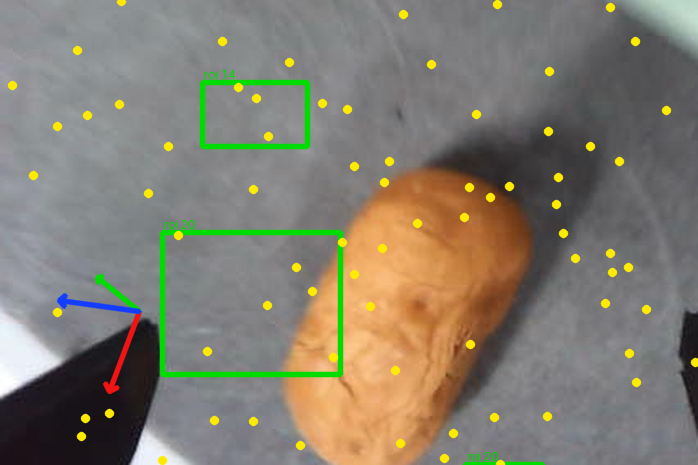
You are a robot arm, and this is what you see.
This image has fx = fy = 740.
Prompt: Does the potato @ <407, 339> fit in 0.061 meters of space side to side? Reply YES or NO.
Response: YES

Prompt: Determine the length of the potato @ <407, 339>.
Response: 0.088 meters

